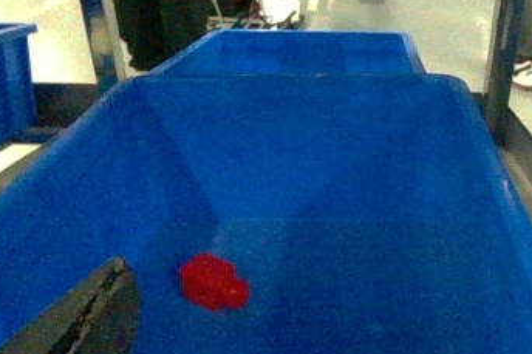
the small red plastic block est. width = 5.6 cm
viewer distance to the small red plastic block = 53.6 cm
